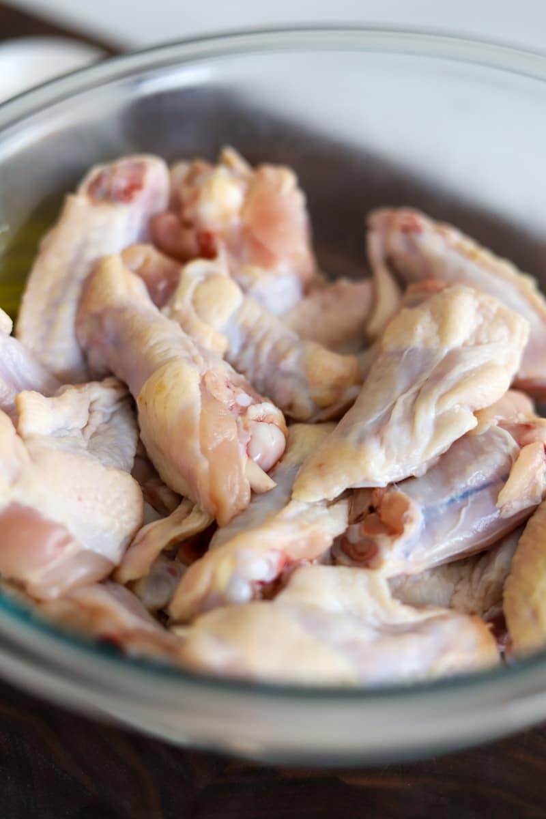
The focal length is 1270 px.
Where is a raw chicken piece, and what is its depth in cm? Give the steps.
Location: (336, 635)
Endpoints: (177, 632), (493, 639)
Span in the image = √((493 − 177)² + (639 − 632)²) = 316 px
Actual span ≈ 9.0 cm
Distance from the camera = focal length × actual span / span in the image = 1270 × 9.0 / 316 = 36.2 cm
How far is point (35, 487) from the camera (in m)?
0.384
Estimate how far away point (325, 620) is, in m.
0.362
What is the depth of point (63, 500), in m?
0.388
